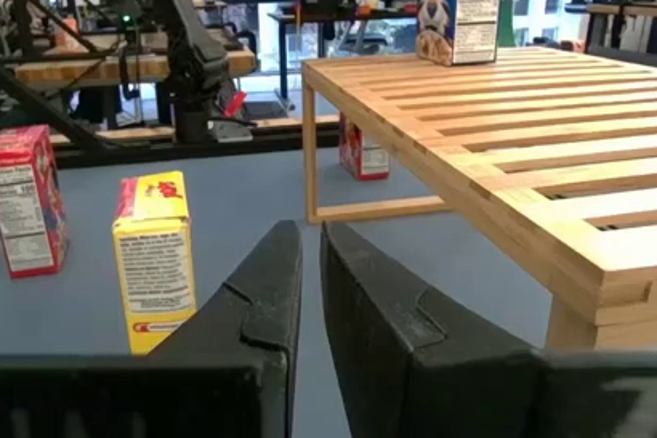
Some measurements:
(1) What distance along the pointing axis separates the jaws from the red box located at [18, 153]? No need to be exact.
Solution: approximately 31 cm
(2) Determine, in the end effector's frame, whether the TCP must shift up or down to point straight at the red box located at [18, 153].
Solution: down
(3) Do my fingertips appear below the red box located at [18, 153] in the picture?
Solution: yes
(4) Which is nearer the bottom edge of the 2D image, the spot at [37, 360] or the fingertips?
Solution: the spot at [37, 360]
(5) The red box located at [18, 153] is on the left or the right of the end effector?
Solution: left
